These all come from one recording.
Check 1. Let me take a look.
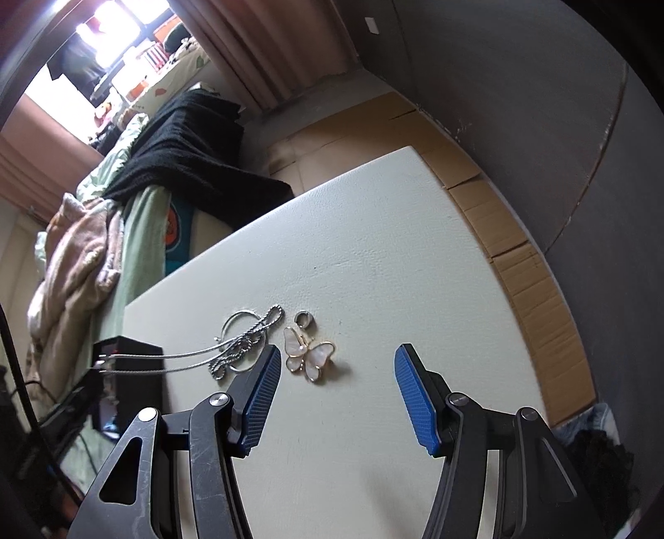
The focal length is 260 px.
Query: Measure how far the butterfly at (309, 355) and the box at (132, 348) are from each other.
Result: 18.7cm
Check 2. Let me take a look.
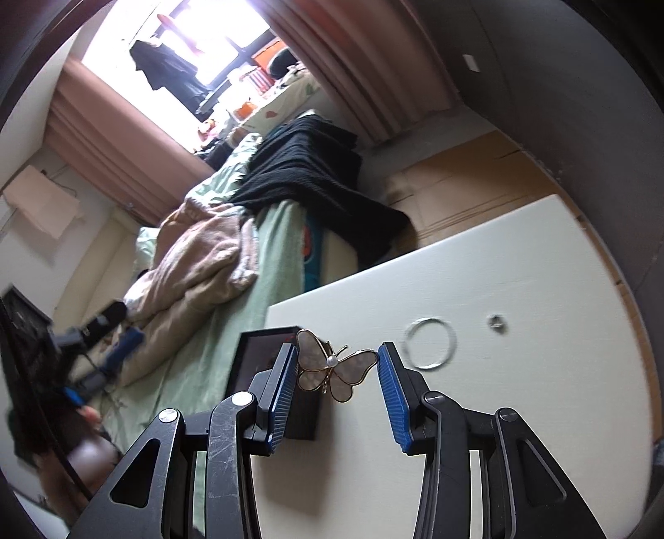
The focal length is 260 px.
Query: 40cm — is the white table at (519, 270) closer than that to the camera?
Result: Yes
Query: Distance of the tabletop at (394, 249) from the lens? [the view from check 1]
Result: 16.7cm
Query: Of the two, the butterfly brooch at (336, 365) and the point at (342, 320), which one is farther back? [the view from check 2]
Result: The point at (342, 320)
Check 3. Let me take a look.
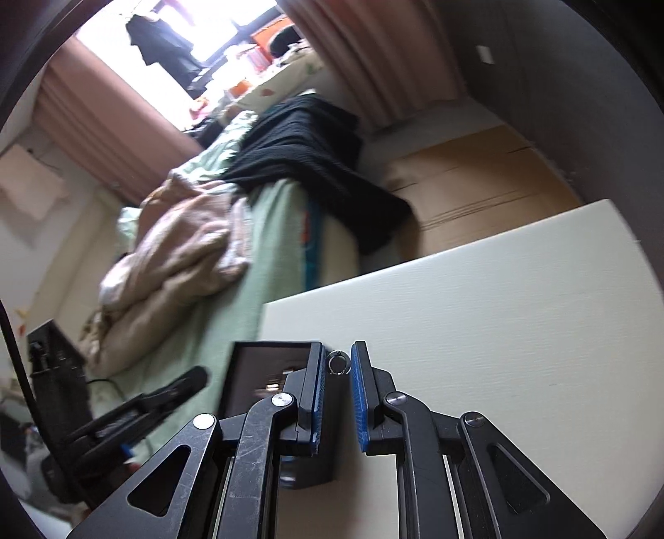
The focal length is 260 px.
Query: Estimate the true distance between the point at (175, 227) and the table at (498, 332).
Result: 54.5cm
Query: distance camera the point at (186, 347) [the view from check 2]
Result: 52.7cm
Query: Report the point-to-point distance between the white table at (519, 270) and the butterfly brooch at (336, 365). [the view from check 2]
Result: 19.4cm
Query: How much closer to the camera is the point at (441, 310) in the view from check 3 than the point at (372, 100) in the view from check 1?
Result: 73.1cm
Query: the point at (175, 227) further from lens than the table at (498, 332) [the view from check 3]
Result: Yes
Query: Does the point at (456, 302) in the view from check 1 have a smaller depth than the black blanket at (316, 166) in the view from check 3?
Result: Yes
